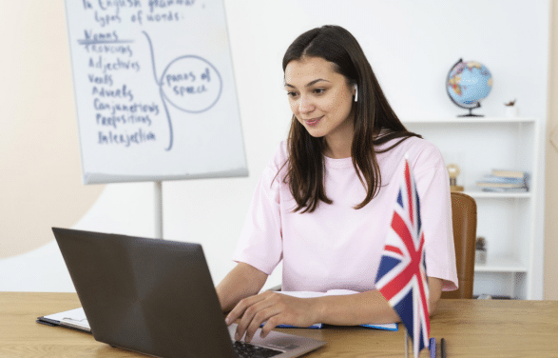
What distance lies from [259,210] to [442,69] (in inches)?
77.7

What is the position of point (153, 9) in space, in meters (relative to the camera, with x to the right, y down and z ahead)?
(-0.53, -0.72, 2.47)

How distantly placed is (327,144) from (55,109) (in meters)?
2.26

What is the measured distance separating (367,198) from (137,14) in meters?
1.56

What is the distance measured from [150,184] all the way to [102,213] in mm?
325

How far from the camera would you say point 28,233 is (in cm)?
334

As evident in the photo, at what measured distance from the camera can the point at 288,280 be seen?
56.0 inches

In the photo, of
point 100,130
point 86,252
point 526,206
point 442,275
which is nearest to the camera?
point 86,252

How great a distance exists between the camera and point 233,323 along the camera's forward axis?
3.41 ft

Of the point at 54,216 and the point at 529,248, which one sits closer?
the point at 529,248

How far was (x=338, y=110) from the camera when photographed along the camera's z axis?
54.2 inches

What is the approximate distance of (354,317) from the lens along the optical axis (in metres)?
1.03

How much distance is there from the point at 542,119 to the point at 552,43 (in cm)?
39

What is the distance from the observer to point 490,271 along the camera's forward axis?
3105 millimetres

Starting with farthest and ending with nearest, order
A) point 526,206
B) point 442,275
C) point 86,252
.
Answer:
point 526,206 > point 442,275 > point 86,252

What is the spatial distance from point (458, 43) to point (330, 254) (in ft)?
6.82

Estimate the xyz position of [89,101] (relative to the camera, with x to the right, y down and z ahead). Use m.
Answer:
(-0.79, -0.32, 2.43)

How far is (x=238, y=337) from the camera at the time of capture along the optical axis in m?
0.95

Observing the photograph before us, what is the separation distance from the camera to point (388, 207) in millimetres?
1362

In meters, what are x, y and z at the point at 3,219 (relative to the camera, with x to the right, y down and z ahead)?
(-1.58, 0.23, 3.33)

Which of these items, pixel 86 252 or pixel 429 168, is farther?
pixel 429 168

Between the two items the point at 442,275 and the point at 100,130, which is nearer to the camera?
the point at 442,275

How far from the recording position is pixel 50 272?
3.37 m
